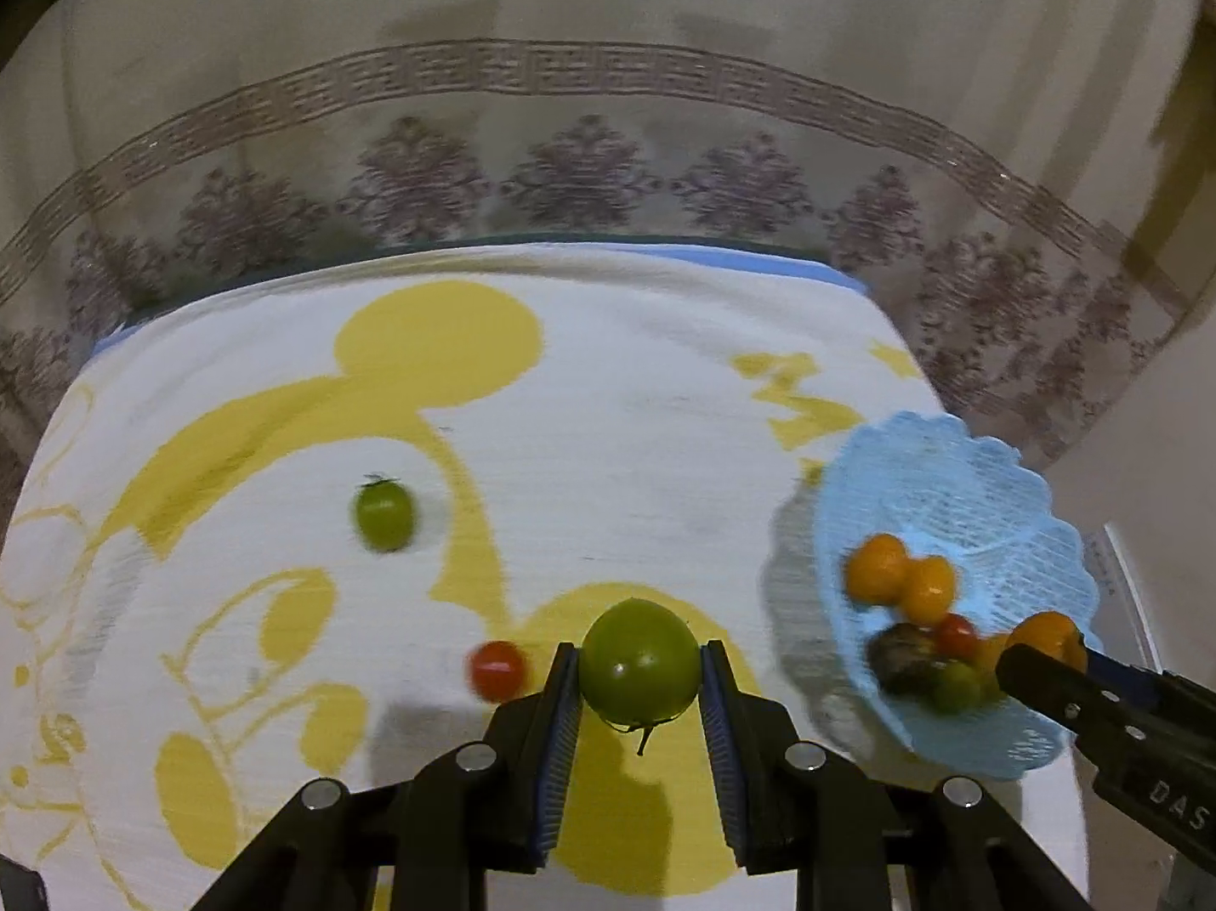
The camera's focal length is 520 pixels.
Q: Set the gripper width for the round green tomato at (638, 655): how wide is it? Roughly is fine.
A: 3cm
Q: Depth comparison between the red tomato at (497, 667) and the round green tomato at (638, 655): which is farther?
A: the red tomato
